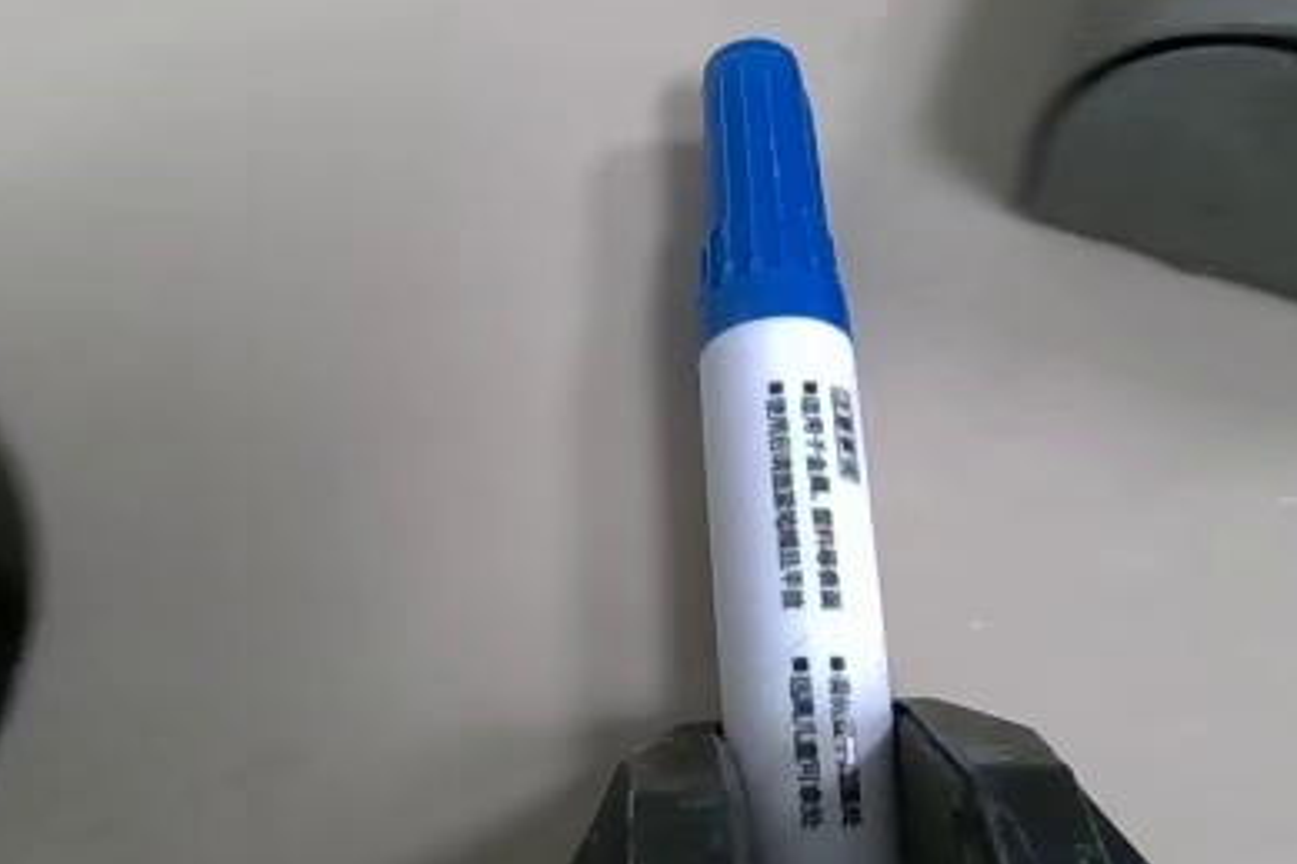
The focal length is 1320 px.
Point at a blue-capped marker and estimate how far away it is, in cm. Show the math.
Location: (795, 578)
Opposite edges: (728, 735), (890, 718)
Apparent span = √((890 - 728)² + (735 - 718)²) = 163 px
Actual span ≈ 1.2 cm
Depth = focal length · actual span / apparent span = 1320 · 1.2 / 163 = 9.7 cm
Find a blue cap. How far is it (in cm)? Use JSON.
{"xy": [765, 251], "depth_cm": 10.9}
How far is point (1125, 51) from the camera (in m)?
0.102
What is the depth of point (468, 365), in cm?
12.1
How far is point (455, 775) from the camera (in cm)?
10.9
